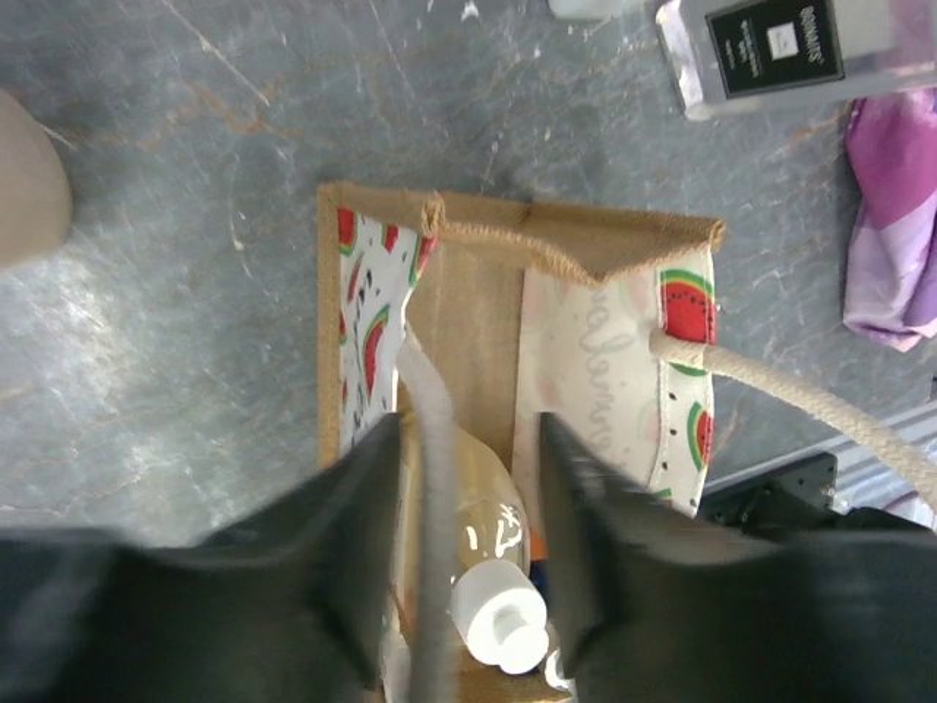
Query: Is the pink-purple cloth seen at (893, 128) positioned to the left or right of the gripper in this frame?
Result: right
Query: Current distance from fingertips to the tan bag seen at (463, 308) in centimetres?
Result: 20
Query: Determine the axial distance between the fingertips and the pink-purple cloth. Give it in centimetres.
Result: 30
